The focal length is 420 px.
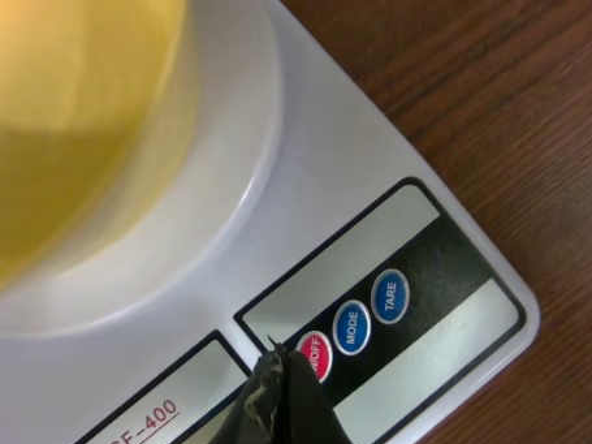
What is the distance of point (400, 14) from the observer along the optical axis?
0.525 feet

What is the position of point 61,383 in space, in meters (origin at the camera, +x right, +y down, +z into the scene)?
(-0.069, 0.048, 0.123)

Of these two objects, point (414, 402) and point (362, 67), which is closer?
point (414, 402)

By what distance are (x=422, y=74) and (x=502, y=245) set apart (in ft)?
0.221

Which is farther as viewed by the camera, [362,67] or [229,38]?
[362,67]

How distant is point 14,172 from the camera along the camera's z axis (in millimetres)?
116

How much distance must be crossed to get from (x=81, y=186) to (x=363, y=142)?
3.20 inches

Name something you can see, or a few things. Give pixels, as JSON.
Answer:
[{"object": "red button", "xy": [315, 357]}]

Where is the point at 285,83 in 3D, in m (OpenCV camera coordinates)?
(-0.003, -0.043, 0.131)

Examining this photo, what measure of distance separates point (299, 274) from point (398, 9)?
0.109m

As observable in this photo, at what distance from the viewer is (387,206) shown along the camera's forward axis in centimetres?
12.7

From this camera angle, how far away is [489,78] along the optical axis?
0.502 ft

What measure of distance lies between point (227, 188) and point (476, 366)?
0.089 meters

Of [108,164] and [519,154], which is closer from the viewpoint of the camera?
[108,164]

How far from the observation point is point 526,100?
0.495ft

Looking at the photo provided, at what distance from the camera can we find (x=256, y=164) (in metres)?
0.117

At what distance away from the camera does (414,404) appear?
12.3cm

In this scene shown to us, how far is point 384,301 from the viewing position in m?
0.124
